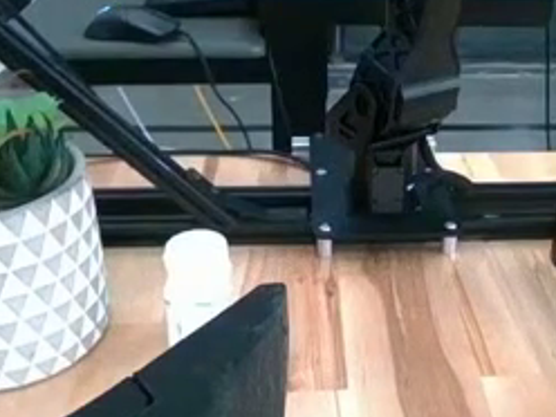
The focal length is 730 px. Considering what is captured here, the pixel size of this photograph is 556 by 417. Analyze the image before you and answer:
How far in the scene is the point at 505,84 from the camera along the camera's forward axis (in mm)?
3352

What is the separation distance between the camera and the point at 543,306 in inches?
21.09

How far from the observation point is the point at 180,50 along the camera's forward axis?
93.7 centimetres

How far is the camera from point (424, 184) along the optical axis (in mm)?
635

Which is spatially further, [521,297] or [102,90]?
[102,90]

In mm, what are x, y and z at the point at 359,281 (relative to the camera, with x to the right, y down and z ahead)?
(66, 57, 575)

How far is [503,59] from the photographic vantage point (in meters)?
3.331

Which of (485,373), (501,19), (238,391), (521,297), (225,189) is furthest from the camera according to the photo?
(501,19)

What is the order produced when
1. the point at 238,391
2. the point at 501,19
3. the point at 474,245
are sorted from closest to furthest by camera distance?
the point at 238,391 → the point at 474,245 → the point at 501,19

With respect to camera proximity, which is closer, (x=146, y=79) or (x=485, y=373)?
(x=485, y=373)

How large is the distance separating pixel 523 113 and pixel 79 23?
2.430m

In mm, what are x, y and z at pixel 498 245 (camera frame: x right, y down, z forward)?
(191, 32, 612)

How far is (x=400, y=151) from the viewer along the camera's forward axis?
600mm

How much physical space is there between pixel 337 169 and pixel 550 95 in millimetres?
2805

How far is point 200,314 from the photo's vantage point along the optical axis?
467 mm

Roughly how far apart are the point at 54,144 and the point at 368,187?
263mm

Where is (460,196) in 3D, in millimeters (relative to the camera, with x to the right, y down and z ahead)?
(168, -11, 650)

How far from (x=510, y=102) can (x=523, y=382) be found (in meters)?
2.925

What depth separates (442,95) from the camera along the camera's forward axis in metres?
0.564

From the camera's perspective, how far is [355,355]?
0.499 meters

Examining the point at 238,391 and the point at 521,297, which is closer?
the point at 238,391

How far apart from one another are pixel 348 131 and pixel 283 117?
397 millimetres

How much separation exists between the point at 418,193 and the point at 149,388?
57.4 centimetres
